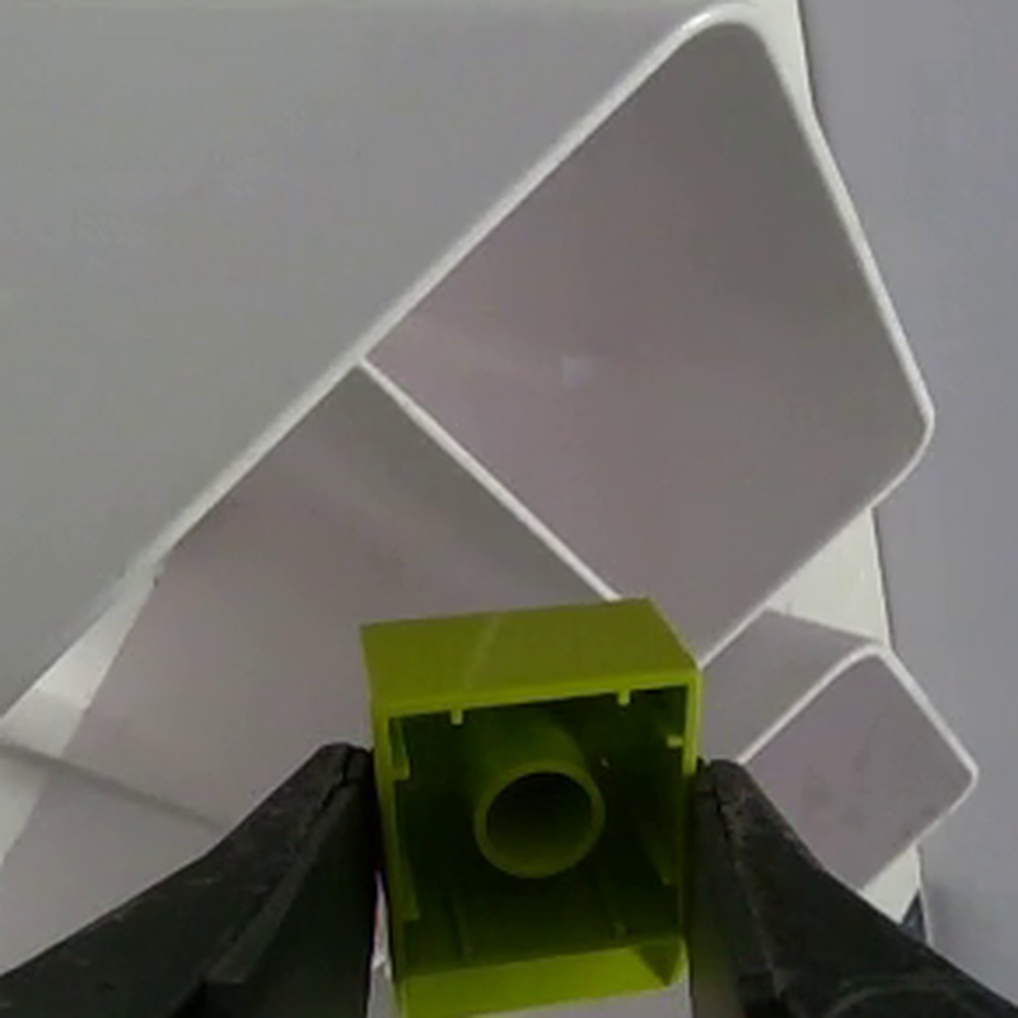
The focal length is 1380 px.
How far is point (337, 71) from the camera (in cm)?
15.1
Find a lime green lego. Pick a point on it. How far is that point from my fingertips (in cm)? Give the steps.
Where the fingertips would meet: pixel (536, 787), depth ≈ 14.9 cm
Lime green lego: pixel (529, 725), depth ≈ 14.3 cm
Ahead = object depth − fingertip depth = 14.3 − 14.9 = -0.6 cm
Right of the fingertips ≈ -0.1 cm
Down from the fingertips ≈ -0.7 cm
Straight-line distance = √(ahead² + right² + down²) = √((-0.6)² + (-0.1)² + (-0.7)²) = 0.9 cm
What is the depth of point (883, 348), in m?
0.187
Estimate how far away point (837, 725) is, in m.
0.275
